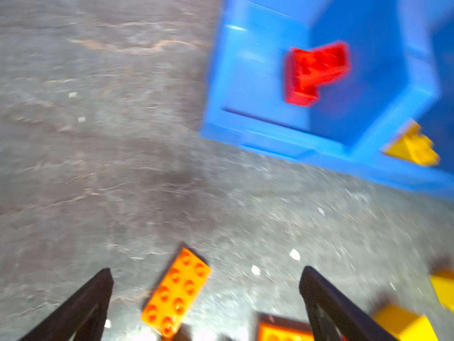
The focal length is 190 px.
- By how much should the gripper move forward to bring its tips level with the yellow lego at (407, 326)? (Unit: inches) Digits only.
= 1.5
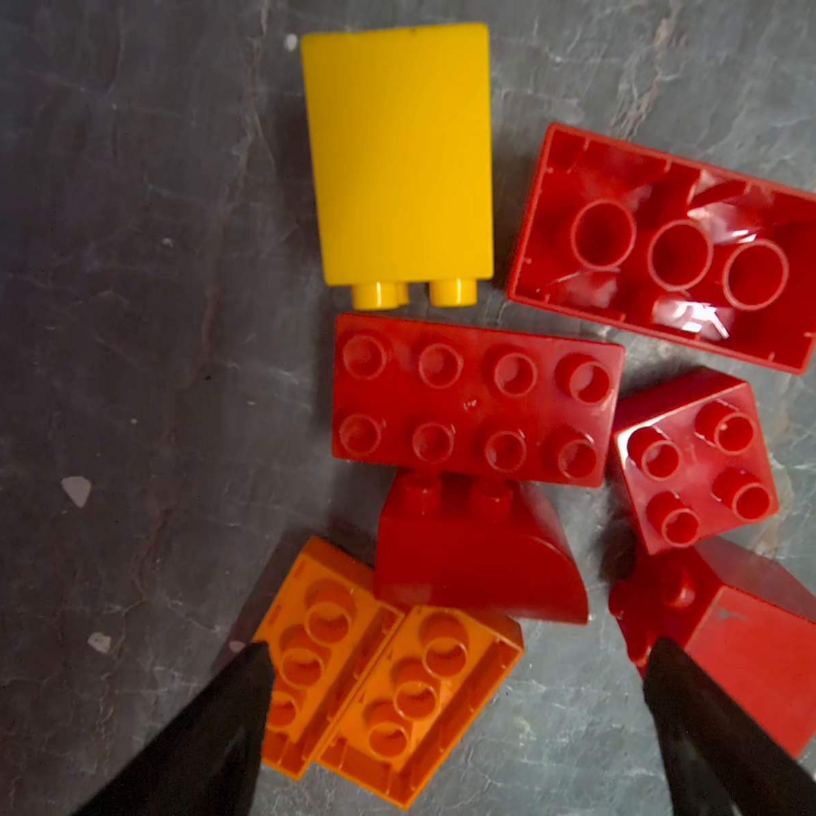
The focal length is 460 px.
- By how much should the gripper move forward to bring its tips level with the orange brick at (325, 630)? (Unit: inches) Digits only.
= 1.0
